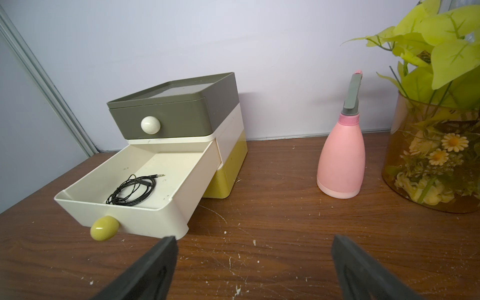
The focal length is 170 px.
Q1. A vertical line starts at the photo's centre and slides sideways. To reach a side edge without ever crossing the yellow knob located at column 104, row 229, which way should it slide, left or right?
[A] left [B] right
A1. [B]

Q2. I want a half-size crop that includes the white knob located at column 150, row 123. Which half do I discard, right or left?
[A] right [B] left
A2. [A]

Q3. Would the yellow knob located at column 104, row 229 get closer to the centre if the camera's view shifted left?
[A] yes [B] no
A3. [A]

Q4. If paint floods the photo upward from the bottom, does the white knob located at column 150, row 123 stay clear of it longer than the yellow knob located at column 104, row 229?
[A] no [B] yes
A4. [B]

